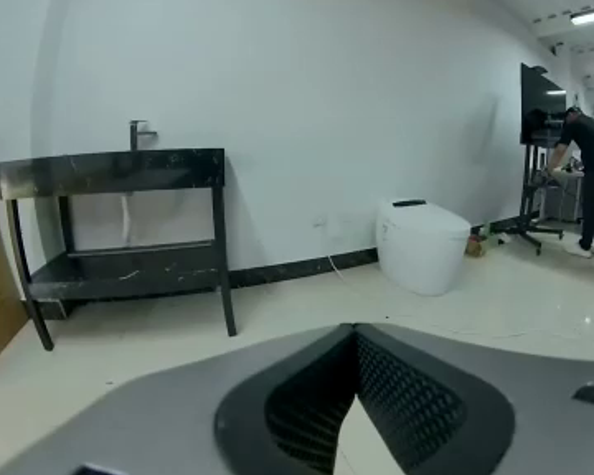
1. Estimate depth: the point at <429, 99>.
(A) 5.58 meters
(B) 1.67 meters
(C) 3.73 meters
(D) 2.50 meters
B
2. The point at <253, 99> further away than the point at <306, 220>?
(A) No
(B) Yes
A
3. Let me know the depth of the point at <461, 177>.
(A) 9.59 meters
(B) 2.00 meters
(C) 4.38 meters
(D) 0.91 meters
B
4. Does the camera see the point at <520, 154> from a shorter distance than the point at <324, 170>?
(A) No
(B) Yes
A
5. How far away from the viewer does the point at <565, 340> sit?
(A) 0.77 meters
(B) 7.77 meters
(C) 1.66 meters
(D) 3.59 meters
A
